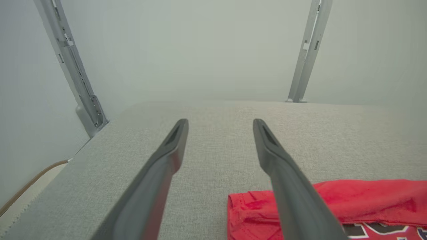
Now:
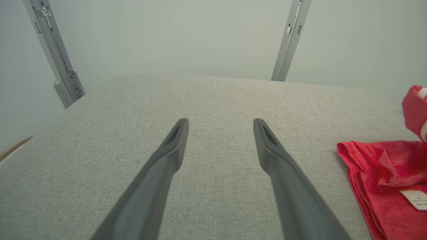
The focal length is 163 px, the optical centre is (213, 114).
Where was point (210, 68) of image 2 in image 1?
[225, 87]
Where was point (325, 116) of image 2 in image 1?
[355, 149]
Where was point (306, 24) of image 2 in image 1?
[323, 39]
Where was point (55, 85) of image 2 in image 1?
[77, 111]
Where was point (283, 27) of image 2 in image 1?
[299, 43]
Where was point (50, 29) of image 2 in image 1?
[73, 58]
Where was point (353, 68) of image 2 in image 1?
[377, 80]
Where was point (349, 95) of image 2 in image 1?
[379, 118]
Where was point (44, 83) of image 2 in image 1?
[67, 109]
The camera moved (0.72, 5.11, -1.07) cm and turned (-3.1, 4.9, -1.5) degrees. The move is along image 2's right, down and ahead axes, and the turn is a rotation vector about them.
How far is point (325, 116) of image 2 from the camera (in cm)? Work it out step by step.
In image 1: (355, 149)
Lens distortion: too large to triangulate
Estimated depth ≈ 32.5 cm
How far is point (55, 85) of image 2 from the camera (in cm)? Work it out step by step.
In image 1: (77, 111)
Lens distortion: too large to triangulate
Estimated depth ≈ 63.7 cm
